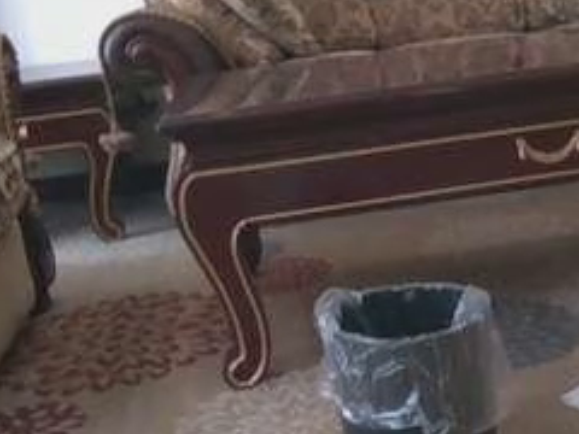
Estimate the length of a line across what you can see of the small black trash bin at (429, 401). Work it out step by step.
True size ~ 20.7 cm
Endpoints: (342, 407), (498, 397)
Size in the image = sqrt((498 - 342)**2 + (407 - 397)**2) = 156 px
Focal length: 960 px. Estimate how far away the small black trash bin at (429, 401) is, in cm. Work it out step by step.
Depth = focal length * true size / size in the image = 960 * 20.7 / 156 = 127.4 cm
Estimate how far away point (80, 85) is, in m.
2.765
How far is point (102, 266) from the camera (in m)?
2.684
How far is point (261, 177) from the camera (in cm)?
166.4
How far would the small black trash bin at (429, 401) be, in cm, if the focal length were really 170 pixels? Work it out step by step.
Depth = focal length * true size / size in the image = 170 * 20.7 / 156 = 22.6 cm
